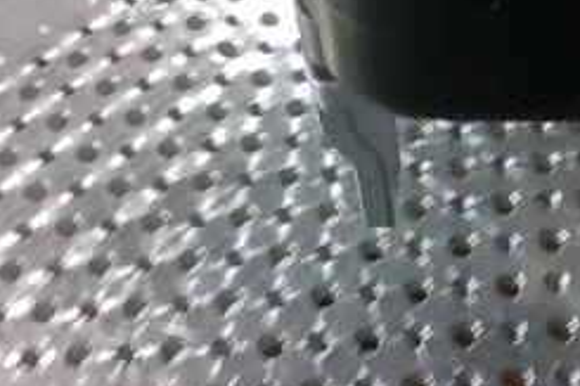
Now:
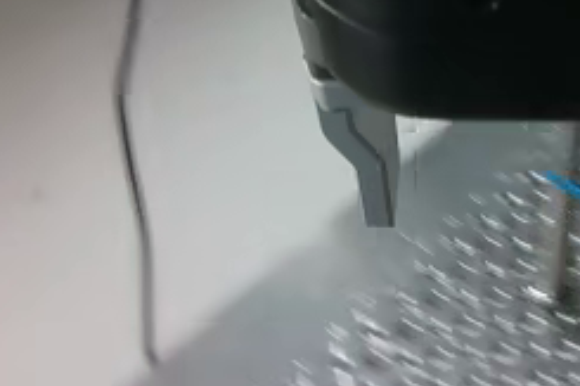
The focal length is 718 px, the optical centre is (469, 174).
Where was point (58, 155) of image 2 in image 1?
out of view
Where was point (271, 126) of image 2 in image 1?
out of view
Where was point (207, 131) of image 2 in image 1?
out of view
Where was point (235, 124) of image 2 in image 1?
out of view
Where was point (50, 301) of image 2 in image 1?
out of view
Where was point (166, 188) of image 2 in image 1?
out of view
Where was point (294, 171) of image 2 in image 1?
out of view
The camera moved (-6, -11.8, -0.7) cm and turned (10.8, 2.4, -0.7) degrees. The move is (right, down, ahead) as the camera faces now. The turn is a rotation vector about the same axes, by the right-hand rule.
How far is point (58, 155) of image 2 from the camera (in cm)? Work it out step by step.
Match in image 1: out of view, so can't triangulate
Estimated depth ≈ 39.6 cm
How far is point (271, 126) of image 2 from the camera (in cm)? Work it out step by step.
Match in image 1: out of view, so can't triangulate
Estimated depth ≈ 41.1 cm
